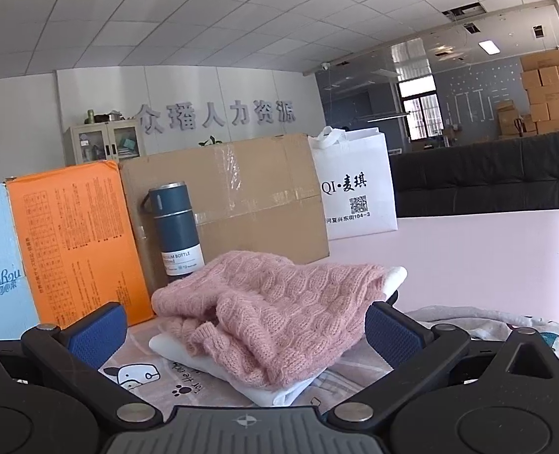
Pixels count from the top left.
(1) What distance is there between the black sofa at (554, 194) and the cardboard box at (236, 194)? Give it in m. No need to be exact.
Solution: 1.42 m
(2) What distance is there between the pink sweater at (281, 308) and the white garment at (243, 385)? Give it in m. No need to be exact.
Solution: 0.08 m
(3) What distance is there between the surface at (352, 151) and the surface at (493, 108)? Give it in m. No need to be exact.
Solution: 6.04 m
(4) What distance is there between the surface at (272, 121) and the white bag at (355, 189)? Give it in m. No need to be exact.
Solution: 4.98 m
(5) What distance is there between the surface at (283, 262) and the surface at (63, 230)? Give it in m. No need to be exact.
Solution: 0.35 m
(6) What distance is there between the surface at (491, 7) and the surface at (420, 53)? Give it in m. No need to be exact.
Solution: 1.71 m
